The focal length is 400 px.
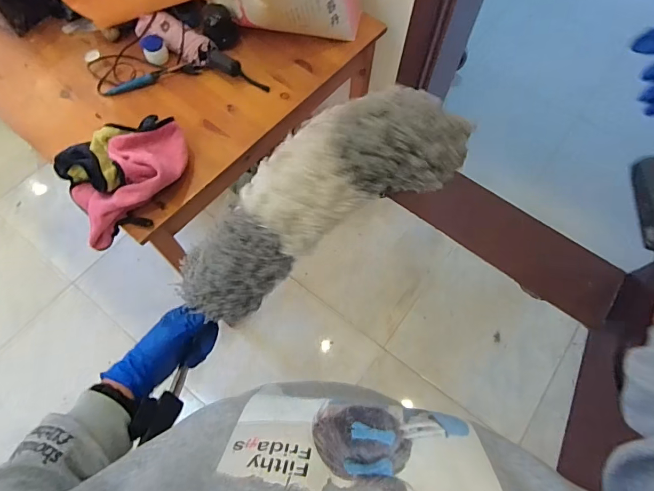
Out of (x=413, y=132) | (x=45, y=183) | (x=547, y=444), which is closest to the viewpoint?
(x=413, y=132)

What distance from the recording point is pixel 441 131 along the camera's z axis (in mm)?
404

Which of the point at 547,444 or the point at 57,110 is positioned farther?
the point at 547,444

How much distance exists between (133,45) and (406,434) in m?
0.967

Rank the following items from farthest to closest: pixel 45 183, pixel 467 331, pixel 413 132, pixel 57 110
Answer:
pixel 45 183 > pixel 467 331 > pixel 57 110 > pixel 413 132

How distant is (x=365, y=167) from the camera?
1.375ft

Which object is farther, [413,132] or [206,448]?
[413,132]

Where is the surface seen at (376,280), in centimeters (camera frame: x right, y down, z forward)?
(17.2, 12.4, 139.4)

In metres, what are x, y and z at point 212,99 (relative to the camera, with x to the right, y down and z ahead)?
(-0.243, -0.308, 0.844)

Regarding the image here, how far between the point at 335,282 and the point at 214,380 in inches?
20.34

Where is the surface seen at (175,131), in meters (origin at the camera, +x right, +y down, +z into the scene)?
(-0.285, -0.214, 0.753)

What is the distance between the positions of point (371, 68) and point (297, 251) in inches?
30.11

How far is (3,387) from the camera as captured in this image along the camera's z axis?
125.3 centimetres

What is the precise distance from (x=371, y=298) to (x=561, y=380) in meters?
0.639

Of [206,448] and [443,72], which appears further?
[443,72]

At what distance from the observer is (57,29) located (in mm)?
904

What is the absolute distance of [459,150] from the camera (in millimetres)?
411

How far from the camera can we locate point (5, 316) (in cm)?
132.9

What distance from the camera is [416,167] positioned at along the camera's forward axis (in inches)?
16.62

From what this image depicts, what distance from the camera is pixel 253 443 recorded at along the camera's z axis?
0.256 m

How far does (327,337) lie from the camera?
1.351m

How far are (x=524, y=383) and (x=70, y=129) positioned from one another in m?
1.392

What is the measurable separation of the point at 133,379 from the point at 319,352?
3.097 ft
